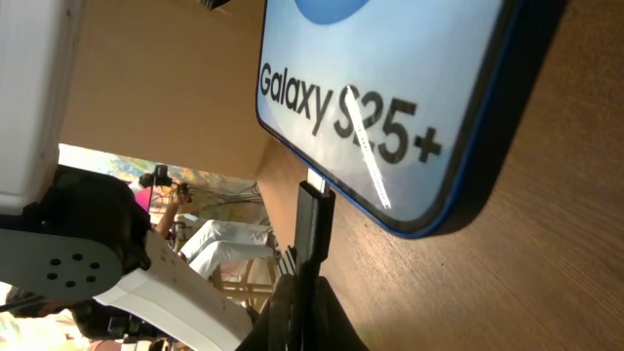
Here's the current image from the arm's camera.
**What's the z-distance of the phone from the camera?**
4.4 cm

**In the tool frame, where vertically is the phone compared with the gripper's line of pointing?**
up 6.5 cm

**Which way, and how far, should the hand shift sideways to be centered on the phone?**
right 1.3 cm

